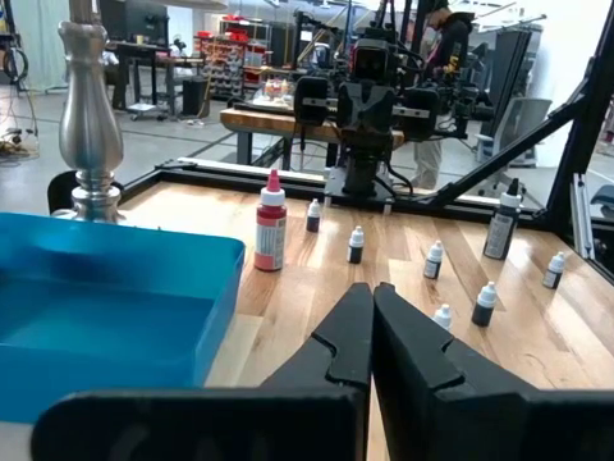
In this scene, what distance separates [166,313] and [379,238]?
0.390 meters

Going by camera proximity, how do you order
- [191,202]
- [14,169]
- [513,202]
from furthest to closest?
[14,169] → [191,202] → [513,202]

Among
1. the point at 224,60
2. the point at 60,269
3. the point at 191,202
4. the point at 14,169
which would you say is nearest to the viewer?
the point at 60,269

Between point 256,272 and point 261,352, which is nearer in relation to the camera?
point 261,352

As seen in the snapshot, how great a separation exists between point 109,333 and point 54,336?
0.142 ft

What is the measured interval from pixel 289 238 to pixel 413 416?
23.67 inches

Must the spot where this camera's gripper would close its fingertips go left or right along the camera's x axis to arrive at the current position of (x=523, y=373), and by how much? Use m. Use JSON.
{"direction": "right", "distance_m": 0.199}

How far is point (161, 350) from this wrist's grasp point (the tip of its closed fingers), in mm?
315

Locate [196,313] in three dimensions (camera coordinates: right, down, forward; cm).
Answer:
(-11.1, 8.4, 42.6)

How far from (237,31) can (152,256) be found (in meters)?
4.919

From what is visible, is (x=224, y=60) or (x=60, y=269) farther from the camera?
(x=224, y=60)

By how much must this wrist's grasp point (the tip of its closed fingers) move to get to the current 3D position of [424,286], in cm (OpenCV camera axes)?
(14.2, 5.6, 44.9)

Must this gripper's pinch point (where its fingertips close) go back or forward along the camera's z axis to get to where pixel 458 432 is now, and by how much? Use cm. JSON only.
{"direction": "back", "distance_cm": 6.0}

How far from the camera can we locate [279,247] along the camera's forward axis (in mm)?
547

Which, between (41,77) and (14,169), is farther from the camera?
(41,77)

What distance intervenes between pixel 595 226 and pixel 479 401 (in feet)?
2.919

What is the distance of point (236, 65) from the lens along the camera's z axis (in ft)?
15.954

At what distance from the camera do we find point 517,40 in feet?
12.050

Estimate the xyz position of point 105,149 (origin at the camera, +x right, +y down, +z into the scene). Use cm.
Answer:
(-21.1, -8.5, 45.1)

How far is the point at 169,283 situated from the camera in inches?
17.66

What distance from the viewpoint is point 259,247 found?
21.45 inches

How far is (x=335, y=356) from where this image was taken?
0.066 meters

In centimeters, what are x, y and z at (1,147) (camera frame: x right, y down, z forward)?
(-274.9, -74.4, 393.6)

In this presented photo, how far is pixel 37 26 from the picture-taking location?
4994mm

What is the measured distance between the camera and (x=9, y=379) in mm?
255

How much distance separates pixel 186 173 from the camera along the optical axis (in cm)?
92.0

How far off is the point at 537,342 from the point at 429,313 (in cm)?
12.5
